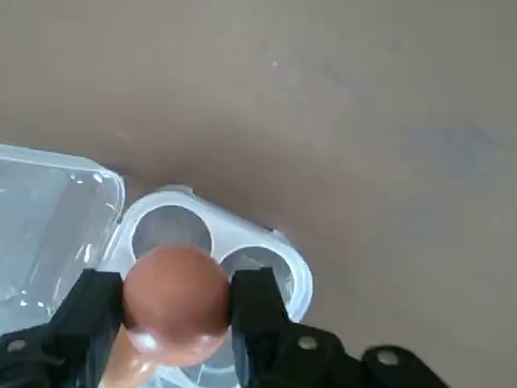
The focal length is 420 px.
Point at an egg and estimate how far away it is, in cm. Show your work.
Pixel: (176, 285)
Opposite edges: (176, 245), (176, 365)
Size in pixels = 365 - 245 = 120 px
Actual size: about 3.6 cm
Distance from the camera = focal length * actual size / size in pixels = 420 * 3.6 / 120 = 12.6 cm
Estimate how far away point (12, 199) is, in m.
0.188
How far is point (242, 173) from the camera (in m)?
0.238
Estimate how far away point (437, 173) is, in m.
0.233
